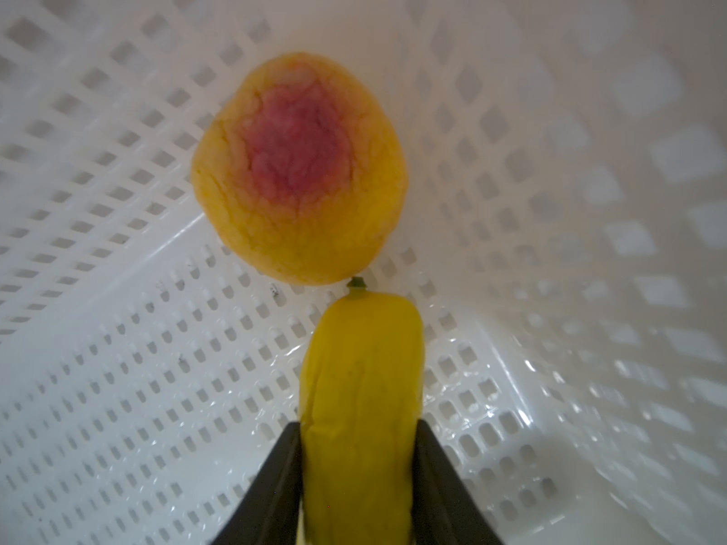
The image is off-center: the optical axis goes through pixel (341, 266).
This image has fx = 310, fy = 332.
**Question:** Give the coordinates of the long yellow vegetable relative to where the fingertips meet when the gripper is closed, in cm, camera axes x forward, y left, z up.
**Answer:** (-1.6, -0.2, 2.2)

